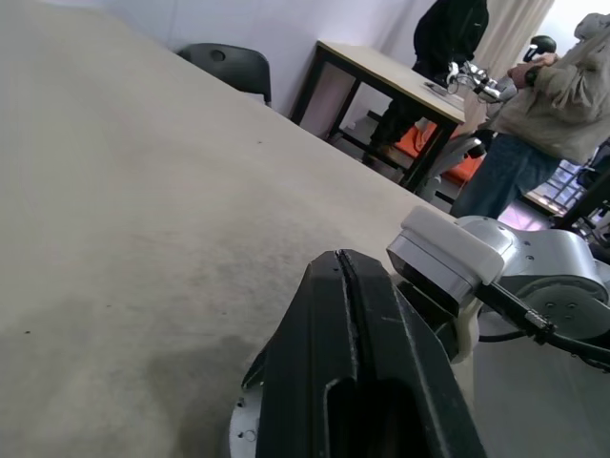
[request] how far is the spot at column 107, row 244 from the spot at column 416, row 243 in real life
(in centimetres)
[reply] 22.0 cm
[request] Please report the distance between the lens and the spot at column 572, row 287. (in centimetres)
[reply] 24.6 cm
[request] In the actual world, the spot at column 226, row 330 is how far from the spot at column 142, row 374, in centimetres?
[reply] 6.2 cm
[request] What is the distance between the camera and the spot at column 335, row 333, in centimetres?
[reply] 6.3 cm
